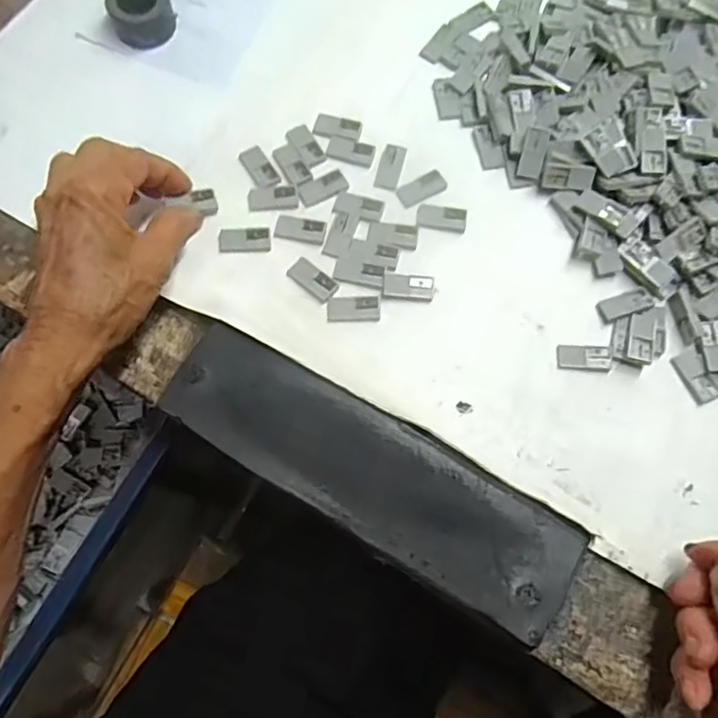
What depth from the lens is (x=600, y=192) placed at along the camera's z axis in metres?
0.346

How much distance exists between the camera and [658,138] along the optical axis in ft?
1.137

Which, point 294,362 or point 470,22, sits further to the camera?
point 470,22

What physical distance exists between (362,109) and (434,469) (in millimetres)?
226

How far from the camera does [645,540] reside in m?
0.290

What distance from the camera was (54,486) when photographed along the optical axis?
17.10 inches

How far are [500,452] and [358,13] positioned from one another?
30.0 cm

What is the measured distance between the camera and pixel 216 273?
32.4cm

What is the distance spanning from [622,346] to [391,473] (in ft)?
0.476

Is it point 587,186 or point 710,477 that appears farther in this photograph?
point 587,186

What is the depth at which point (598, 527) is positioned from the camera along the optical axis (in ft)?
0.959

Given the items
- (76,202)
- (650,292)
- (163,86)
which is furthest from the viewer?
(163,86)

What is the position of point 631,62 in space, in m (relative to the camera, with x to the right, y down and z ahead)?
(0.167, -0.181, 0.364)

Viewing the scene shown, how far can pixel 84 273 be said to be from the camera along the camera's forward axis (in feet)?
0.855

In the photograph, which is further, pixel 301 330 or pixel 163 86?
pixel 163 86

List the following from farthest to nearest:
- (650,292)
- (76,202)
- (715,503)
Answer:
(650,292)
(715,503)
(76,202)

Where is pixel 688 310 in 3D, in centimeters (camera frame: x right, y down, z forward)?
(17.9, -2.6, 32.4)

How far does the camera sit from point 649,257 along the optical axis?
0.333 meters

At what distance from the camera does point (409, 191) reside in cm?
35.2

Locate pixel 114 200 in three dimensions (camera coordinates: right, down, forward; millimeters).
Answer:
(-112, -73, 273)

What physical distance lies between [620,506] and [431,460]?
9.8cm

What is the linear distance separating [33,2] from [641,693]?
53.1cm

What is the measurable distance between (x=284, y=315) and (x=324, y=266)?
0.039 m
